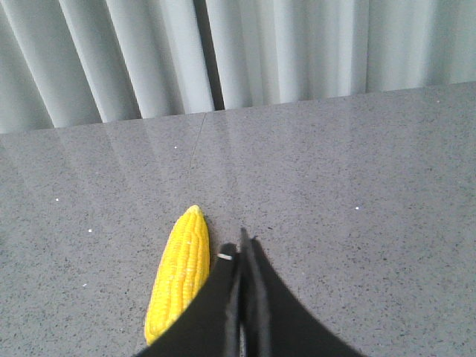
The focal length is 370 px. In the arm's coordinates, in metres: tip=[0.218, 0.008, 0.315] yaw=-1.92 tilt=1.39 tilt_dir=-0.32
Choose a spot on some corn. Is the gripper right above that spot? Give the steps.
Corn: pixel (181, 271)
Spot straight below the gripper: below the picture
Error right in the picture: about -0.080 m
Error up in the picture: about 0.151 m
Picture right, in the arm's axes = (cos(yaw), sin(yaw)) = (cos(-1.92), sin(-1.92)) = (-0.342, -0.940)
Picture up, in the arm's axes = (-sin(yaw), cos(yaw)) = (0.940, -0.342)
Move = error right * picture right + error up * picture up = -0.080 * (-0.342, -0.940) + 0.151 * (0.940, -0.342) = (0.169, 0.024) m
Target = tip + move = (0.218, 0.008) + (0.169, 0.024) = (0.387, 0.032) m
Distance to move = sqrt(0.169^2 + 0.024^2) = 0.171 m
Lined up (within 0.02 m)? 0.171 >= 0.02, so no
